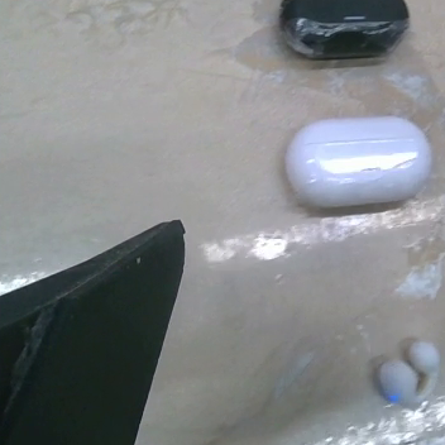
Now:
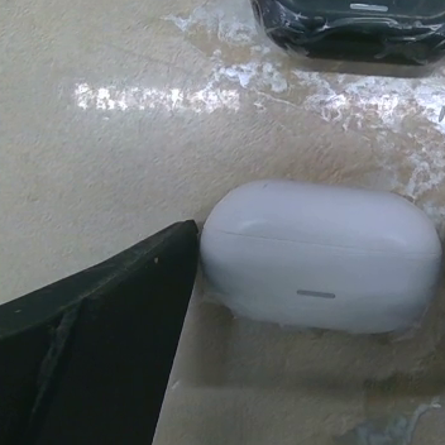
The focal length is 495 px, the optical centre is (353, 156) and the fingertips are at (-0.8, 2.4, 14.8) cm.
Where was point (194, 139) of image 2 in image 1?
[256, 118]
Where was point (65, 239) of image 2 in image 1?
[180, 197]
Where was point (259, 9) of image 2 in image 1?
[293, 27]
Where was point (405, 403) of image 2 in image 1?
[432, 254]
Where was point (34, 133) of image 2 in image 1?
[144, 131]
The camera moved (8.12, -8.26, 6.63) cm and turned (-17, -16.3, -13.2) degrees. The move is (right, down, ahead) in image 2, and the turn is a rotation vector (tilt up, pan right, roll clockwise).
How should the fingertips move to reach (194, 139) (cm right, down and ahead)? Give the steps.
Same point in image 1: (256, 118)
Lens distortion: small
Without the rotation = (256, 118) rotated by (17, 16.3, 13.2) degrees = (426, -42)
Shift in x = 426 − 194 = 232 px
Pixels from centre = 426 − 353 = 73 px
Depth = (focal length × move right − pixels from centre × move ahead) / shift = (495 × 8.12 − 73 × 6.63) / 232 = (4019.4 − 483.99) / 232 = 3535.41 / 232 = 15.2 cm
Right of the camera = (x − centre x) × depth / focal length = (194 − 353) × 15.2 / 495 = -4.9 cm
Down from the camera = (y − centre y) × depth / focal length = (139 − 156) × 15.2 / 495 = -0.5 cm
Offset = (right, down, depth) − fingertips = (-4.9, -0.5, 15.2) − (-0.8, 2.4, 14.8) = (-4.1, -2.9, 0.4) cm
If I closed now, would that point be between the fingertips? no
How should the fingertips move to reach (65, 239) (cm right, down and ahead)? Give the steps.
Same point in image 1: (180, 197)
Lens distortion: small
Without the rotation = (180, 197) rotated by (17, 16.3, 13.2) degrees = (337, 27)
Shift in x = 337 − 65 = 272 px
Pixels from centre = 337 − 353 = -16 px
Depth = (focal length × move right − pixels from centre × move ahead) / shift = (495 × 8.12 − (-16) × 6.63) / 272 = (4019.4 − (-106.08)) / 272 = 4125.48 / 272 = 15.2 cm
Right of the camera ≈ -9.0 cm
Down from the camera ≈ 2.6 cm
Offset = (right, down, depth) − fingertips = (-9.0, 2.6, 15.2) − (-0.8, 2.4, 14.8) = (-8.2, 0.2, 0.4) cm
If I closed now, would that point be between the fingertips? no
